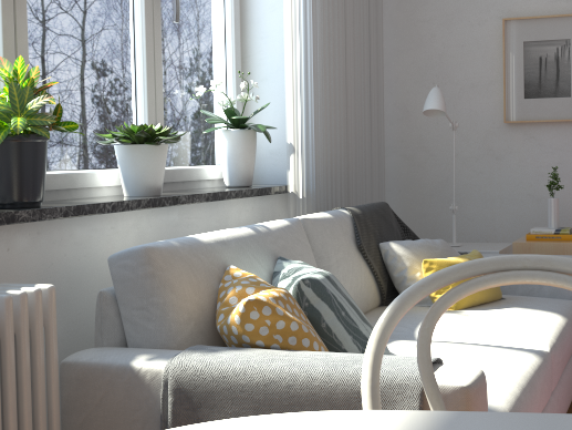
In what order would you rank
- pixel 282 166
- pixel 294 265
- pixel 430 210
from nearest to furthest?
1. pixel 294 265
2. pixel 282 166
3. pixel 430 210

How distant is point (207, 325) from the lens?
97.6 inches

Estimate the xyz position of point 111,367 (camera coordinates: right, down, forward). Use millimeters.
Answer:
(-392, 342, 2237)

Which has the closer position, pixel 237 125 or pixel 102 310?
pixel 102 310

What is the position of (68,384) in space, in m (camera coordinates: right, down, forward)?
(-0.50, 0.39, 2.29)

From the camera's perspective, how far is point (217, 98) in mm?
4005

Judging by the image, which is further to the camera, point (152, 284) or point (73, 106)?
point (73, 106)

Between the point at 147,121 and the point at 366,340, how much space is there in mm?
1260

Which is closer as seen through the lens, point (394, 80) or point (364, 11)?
point (364, 11)

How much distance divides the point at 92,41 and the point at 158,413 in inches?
56.5

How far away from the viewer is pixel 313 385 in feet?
6.68

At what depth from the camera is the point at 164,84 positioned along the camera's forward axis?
3602mm

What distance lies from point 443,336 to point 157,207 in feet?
3.39

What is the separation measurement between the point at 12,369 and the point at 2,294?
0.16 metres

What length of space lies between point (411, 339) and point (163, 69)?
4.38 feet

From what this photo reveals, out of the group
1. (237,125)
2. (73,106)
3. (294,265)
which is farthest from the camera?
(237,125)

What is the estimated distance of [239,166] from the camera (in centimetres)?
379

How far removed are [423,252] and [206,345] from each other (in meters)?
1.60

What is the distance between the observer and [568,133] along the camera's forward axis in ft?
15.8

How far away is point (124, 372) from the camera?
2223 mm

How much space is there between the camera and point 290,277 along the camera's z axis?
2.73 meters

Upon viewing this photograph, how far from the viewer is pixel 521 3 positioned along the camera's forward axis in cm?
487

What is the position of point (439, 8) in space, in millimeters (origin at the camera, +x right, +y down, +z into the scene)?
(796, -1068, 5026)
